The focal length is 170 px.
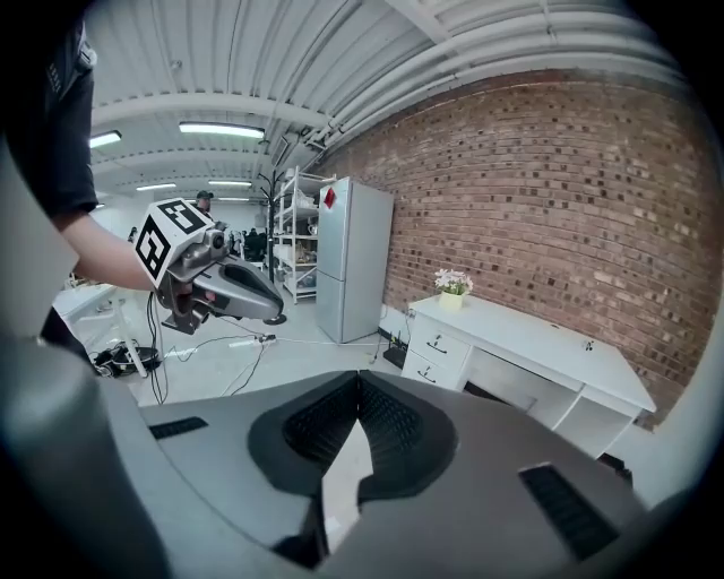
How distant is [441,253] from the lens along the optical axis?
1.359 meters

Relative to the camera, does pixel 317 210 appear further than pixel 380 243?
Yes

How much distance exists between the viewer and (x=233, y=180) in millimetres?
4067

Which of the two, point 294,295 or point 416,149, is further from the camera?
point 294,295

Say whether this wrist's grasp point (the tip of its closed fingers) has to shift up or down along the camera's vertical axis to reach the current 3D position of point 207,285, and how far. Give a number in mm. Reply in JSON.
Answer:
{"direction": "up", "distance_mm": 54}

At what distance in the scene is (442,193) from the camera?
126.5 cm

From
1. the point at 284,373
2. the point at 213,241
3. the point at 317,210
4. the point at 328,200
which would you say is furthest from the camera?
the point at 317,210

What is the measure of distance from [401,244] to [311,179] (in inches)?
68.27

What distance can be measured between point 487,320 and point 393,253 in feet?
4.002

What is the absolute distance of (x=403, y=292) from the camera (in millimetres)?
1747

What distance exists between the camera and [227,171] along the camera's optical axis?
3.717m

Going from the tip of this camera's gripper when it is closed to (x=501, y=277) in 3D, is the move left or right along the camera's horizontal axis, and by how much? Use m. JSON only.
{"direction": "right", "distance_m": 0.991}

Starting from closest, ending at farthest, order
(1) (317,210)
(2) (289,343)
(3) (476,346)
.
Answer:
(3) (476,346) < (2) (289,343) < (1) (317,210)

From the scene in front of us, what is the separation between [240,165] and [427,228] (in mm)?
5193

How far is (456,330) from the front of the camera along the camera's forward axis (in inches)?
27.96

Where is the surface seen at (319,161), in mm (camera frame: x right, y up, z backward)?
(-820, 2536, -2967)

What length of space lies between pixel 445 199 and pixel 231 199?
23.499ft

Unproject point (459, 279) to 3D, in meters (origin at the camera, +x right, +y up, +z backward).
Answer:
(0.538, 0.037, -0.852)

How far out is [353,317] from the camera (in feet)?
5.664

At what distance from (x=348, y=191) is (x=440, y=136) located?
99.1cm

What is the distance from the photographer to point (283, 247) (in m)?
2.948

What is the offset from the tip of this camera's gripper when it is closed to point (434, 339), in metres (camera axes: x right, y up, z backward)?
(0.399, -0.227, -0.733)

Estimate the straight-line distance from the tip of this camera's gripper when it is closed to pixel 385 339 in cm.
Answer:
189.5

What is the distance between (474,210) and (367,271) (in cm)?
106.5

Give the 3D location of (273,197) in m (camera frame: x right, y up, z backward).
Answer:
(-0.982, 1.010, -1.691)

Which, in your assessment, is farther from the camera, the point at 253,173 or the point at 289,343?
the point at 253,173

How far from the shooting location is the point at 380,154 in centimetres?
174.6
